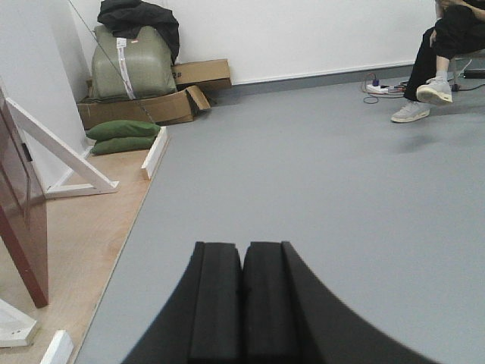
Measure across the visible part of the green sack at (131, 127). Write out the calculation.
True size ≈ 47.5 cm
Opposite edges: (86, 132), (158, 125)
Apparent size = sqrt((158 - 86)^2 + (132 - 125)^2) = 72 px
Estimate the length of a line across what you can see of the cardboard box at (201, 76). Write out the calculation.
True size ≈ 23.7 cm
Opposite edges: (200, 61), (203, 90)
Apparent size = sqrt((203 - 200)^2 + (90 - 61)^2) = 29 px
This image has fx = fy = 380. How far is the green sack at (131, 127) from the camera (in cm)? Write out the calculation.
Depth = focal length * true size / apparent size = 380 * 47.5 / 72 = 250.7 cm
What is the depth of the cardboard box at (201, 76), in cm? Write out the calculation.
Depth = focal length * true size / apparent size = 380 * 23.7 / 29 = 310.6 cm
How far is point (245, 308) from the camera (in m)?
0.103
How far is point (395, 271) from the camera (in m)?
1.331
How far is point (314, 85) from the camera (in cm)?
340.5
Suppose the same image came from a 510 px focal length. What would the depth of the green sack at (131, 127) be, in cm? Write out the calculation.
Depth = focal length * true size / apparent size = 510 * 47.5 / 72 = 336.5 cm
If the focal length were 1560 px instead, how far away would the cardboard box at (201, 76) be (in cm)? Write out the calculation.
Depth = focal length * true size / apparent size = 1560 * 23.7 / 29 = 1274.9 cm
